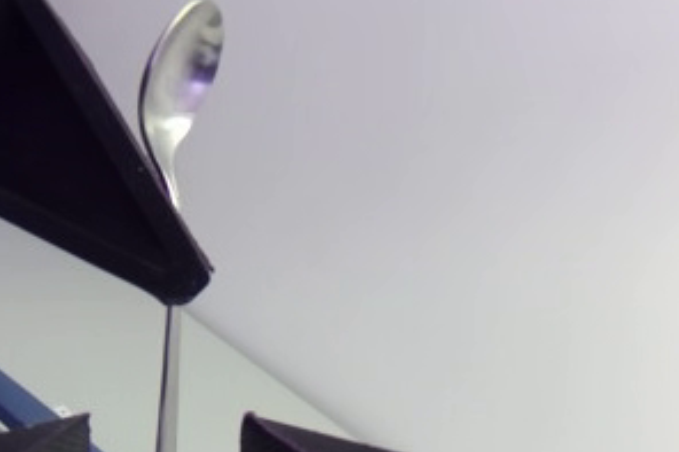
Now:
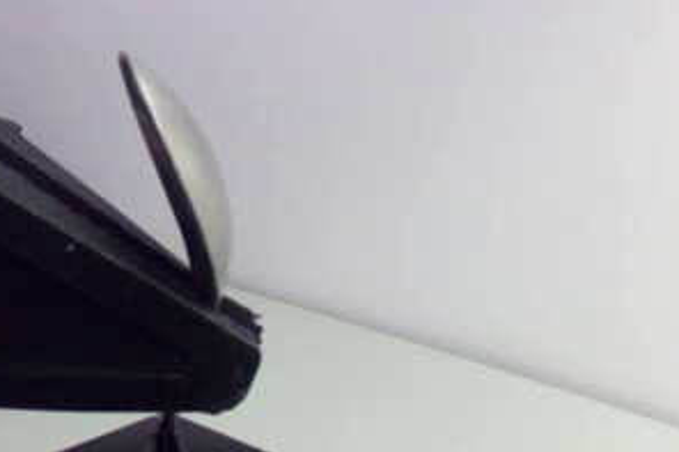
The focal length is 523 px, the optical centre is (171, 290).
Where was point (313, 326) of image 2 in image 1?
[208, 344]
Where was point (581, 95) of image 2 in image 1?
[520, 241]
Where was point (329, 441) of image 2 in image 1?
[197, 442]
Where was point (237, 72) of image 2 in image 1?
[233, 100]
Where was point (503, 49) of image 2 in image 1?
[470, 178]
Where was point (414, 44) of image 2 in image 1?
[396, 143]
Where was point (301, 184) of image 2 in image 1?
[247, 218]
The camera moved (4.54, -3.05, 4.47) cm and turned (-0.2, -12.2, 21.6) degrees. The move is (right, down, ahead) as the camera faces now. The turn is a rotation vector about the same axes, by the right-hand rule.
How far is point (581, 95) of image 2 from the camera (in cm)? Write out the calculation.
Match in image 1: (520, 241)
Lens distortion: too large to triangulate
Depth by eye ≈ 43.4 cm
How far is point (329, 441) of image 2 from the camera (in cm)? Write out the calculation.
Match in image 1: (197, 442)
Lens distortion: too large to triangulate
Depth by eye ≈ 50.7 cm
